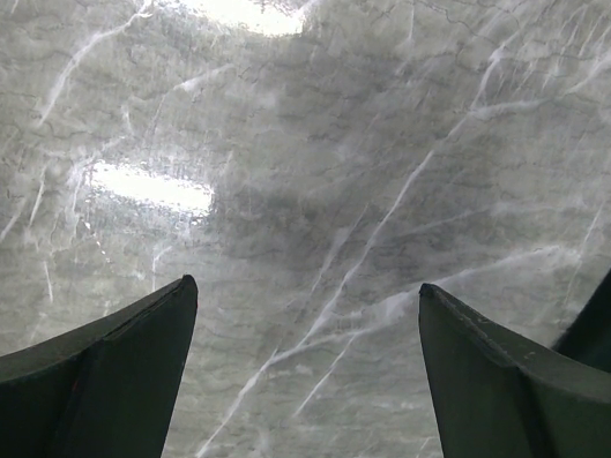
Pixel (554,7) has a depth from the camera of 17.1 cm.
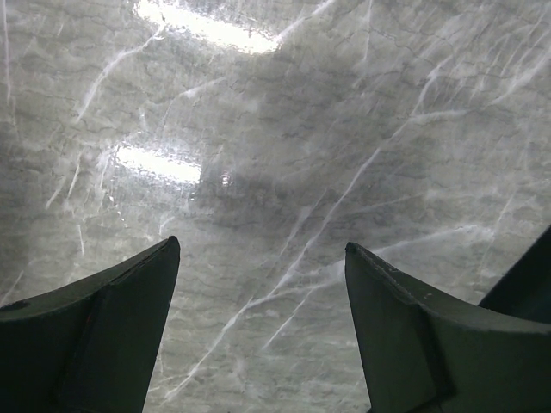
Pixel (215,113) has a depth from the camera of 17.4 cm.
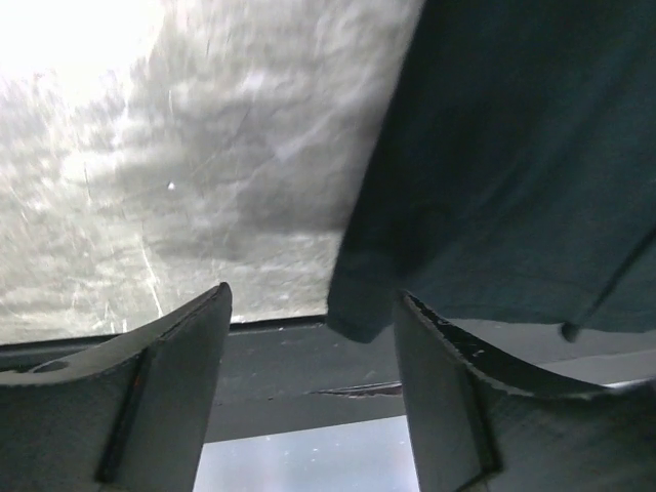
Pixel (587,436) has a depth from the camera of 4.3 cm.
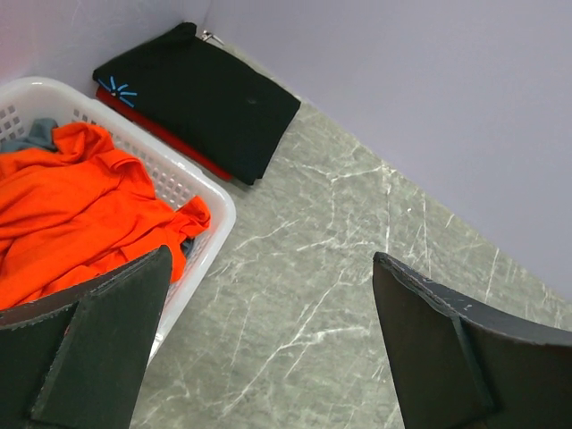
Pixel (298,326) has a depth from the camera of 48.2 cm.
